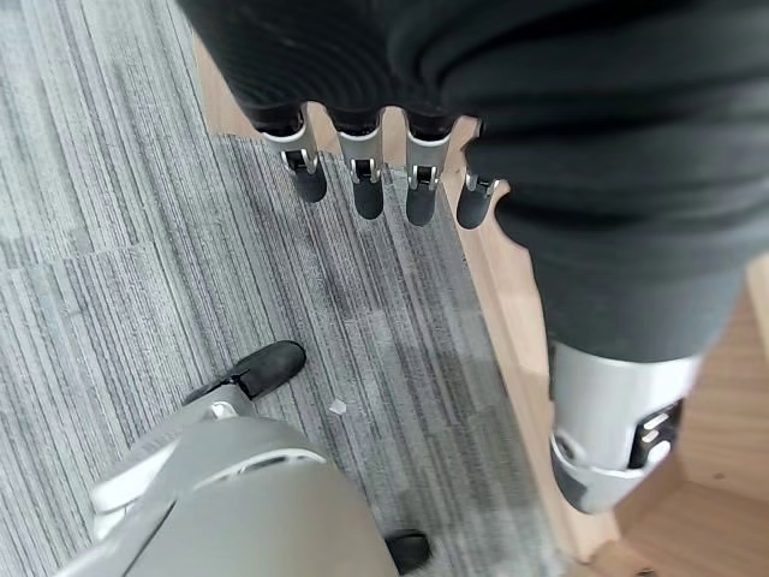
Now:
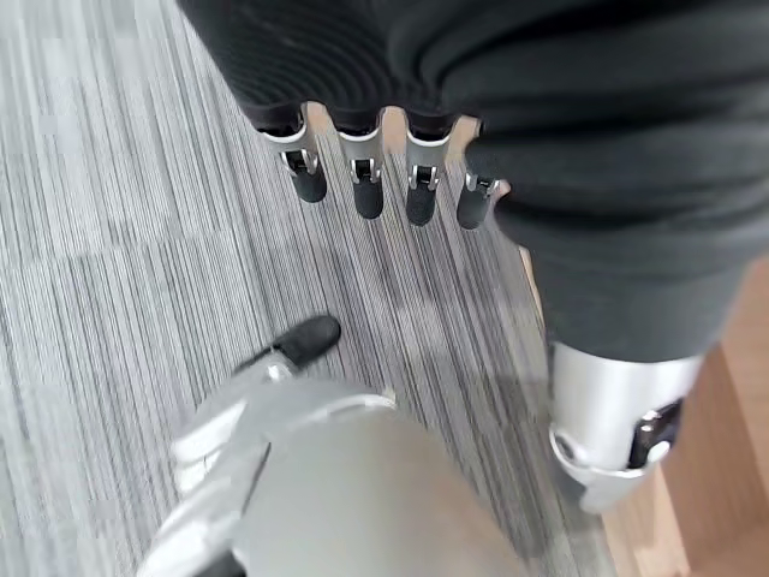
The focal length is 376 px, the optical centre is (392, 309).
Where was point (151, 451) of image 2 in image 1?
[80, 493]
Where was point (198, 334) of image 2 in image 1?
[122, 362]
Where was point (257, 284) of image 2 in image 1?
[188, 302]
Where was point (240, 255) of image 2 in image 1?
[165, 270]
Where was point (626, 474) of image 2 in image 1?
on the gripper
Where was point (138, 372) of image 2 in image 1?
[54, 408]
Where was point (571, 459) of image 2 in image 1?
on the gripper
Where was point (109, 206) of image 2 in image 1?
[1, 222]
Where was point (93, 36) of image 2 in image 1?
out of view
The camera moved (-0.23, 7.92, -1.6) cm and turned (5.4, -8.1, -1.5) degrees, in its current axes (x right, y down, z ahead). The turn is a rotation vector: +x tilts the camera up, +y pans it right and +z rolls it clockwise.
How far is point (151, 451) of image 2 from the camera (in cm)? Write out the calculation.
Same point in image 1: (80, 493)
Lens distortion: small
With the camera's turn undone = (80, 493) rotated by (-5.4, 8.1, 1.5) degrees = (144, 510)
Parallax in y = 510 - 451 = 59 px
Pixels from centre = 510 - 309 = 201 px
Depth = (focal length * move down - pixels from centre * move ahead) / parallax = (376 * 7.92 - 201 * (-1.6)) / 59 = (2977.92 - (-321.6)) / 59 = 3299.52 / 59 = 55.9 cm
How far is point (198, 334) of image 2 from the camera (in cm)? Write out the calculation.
Same point in image 1: (122, 362)
Lens distortion: small
With the camera's turn undone = (122, 362) rotated by (-5.4, 8.1, 1.5) degrees = (191, 387)
Parallax in y = 387 - 334 = 53 px
Pixels from centre = 387 - 309 = 78 px
Depth = (focal length * move down - pixels from centre * move ahead) / parallax = (376 * 7.92 - 78 * (-1.6)) / 53 = (2977.92 - (-124.8)) / 53 = 3102.72 / 53 = 58.5 cm
